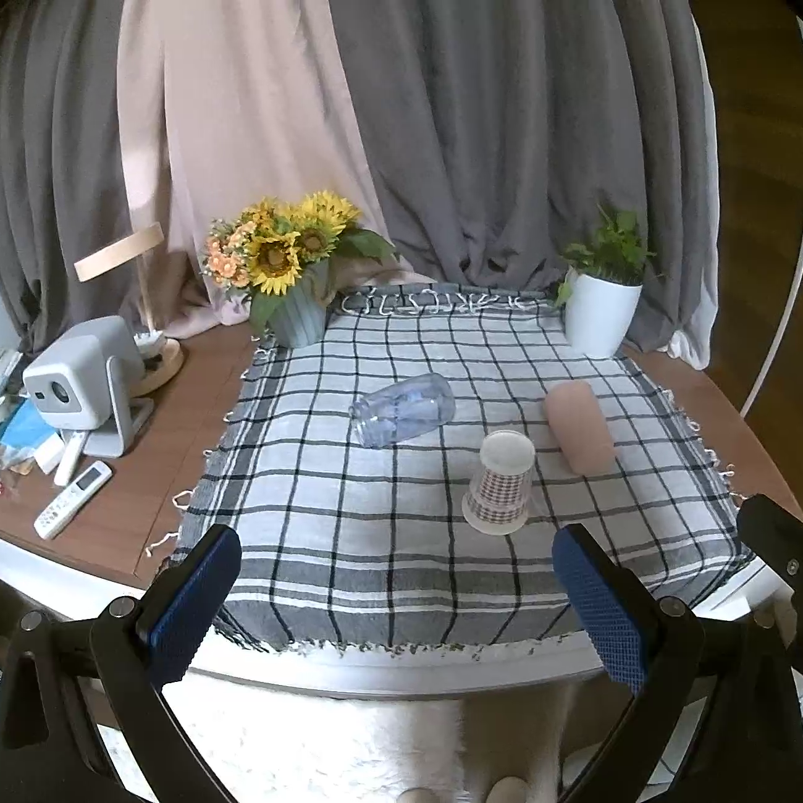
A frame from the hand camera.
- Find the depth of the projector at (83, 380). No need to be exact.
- 0.37 m
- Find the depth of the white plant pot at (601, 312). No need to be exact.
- 0.55 m
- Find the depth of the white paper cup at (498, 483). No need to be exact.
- 0.33 m
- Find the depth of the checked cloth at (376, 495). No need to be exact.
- 0.41 m
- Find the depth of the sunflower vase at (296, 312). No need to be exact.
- 0.61 m
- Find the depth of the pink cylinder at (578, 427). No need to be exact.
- 0.41 m
